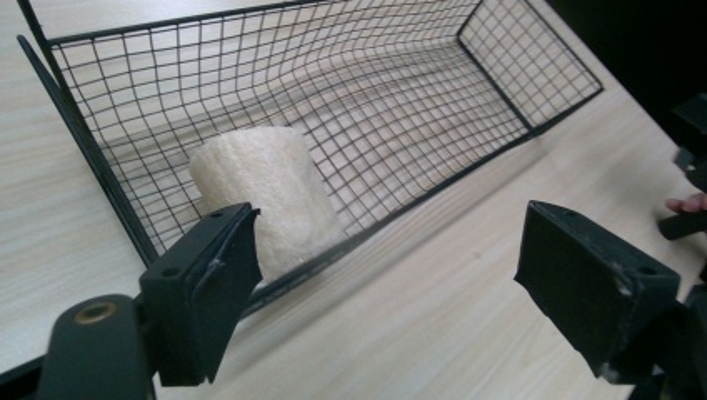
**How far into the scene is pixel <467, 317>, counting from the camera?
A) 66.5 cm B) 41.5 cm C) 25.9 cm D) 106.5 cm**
C

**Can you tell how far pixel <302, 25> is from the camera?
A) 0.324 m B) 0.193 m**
A

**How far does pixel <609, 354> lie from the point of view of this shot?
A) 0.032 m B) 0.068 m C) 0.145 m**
B

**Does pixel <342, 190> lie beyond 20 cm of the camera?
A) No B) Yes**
B

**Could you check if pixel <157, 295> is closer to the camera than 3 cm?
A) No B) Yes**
A

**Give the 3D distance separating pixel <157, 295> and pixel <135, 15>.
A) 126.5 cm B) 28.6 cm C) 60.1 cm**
B

